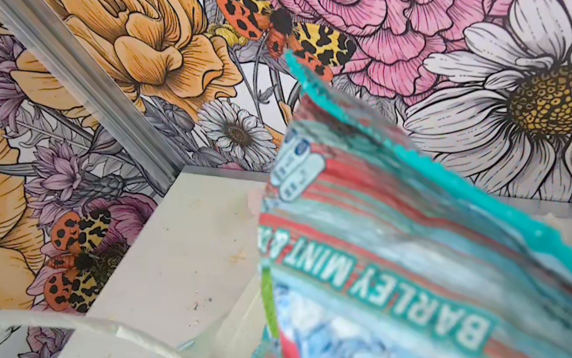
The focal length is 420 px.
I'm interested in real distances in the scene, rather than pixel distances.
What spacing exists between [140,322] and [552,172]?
54.8 centimetres

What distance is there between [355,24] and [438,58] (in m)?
0.086

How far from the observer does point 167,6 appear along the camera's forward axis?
0.542 meters

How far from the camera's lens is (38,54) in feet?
2.204

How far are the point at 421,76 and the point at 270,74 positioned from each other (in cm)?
18.8

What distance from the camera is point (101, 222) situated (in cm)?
74.9

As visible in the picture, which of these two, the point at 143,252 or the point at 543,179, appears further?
the point at 143,252

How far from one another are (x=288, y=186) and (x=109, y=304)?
24.58 inches

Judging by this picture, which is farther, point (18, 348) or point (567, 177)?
point (18, 348)

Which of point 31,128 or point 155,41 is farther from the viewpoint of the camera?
point 31,128

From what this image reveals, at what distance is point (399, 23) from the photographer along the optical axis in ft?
1.304

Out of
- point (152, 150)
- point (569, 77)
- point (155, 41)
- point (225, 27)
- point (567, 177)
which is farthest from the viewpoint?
point (152, 150)

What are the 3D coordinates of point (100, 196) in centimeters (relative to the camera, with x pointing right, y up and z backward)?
(-27.7, -3.2, -74.5)

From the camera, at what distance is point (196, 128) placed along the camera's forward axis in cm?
71.4

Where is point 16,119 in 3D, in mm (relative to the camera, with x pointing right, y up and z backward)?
(-336, 65, -656)

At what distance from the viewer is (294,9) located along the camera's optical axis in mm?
449

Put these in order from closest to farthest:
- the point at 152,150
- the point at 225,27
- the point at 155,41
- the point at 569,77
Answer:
the point at 569,77
the point at 225,27
the point at 155,41
the point at 152,150

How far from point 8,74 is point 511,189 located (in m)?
0.649

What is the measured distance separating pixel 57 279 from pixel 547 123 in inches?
27.13

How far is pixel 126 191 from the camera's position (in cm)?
77.9

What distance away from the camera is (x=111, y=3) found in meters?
0.585

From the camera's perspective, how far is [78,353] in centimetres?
61.5

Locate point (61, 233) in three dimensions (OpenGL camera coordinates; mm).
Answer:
(-315, -81, -702)
